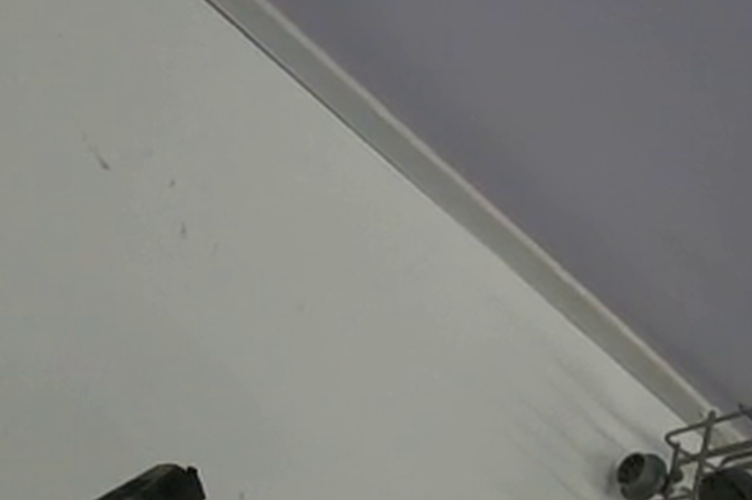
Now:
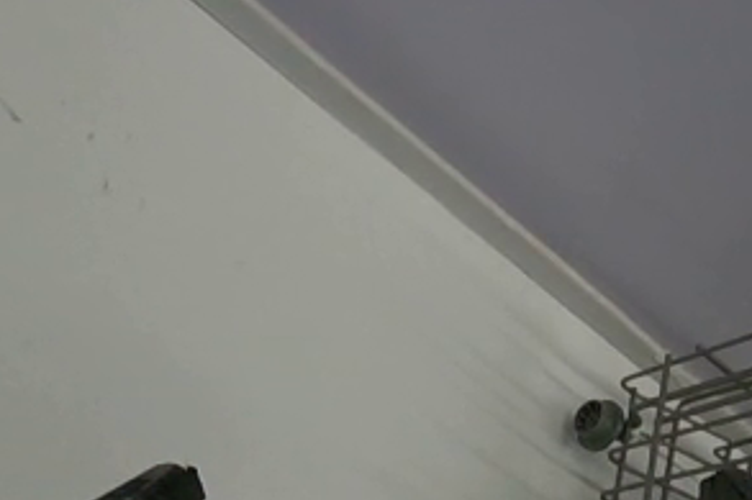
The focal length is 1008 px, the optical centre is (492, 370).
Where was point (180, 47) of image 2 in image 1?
[259, 102]
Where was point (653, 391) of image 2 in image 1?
[695, 446]
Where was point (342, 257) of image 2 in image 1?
[400, 305]
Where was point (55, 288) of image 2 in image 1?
[131, 323]
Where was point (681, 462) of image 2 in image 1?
out of view
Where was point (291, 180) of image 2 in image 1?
[355, 230]
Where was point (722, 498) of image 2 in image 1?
on the gripper
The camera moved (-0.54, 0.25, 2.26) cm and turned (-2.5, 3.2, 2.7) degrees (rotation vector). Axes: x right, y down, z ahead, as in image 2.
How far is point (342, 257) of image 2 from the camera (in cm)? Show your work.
In image 1: (400, 305)
Lens distortion: small
Corrected for the turn = (400, 305) rotated by (2.5, -3.2, -2.7) degrees = (338, 266)
Parallax in y = 266 − 257 = 9 px, too small to triangulate
Depth ≈ 58.1 cm
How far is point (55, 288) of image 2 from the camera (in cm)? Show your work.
In image 1: (131, 323)
Lens distortion: small
Corrected for the turn = (131, 323) rotated by (2.5, -3.2, -2.7) degrees = (62, 296)
Parallax in y = 296 − 288 = 8 px, too small to triangulate
Depth ≈ 46.2 cm
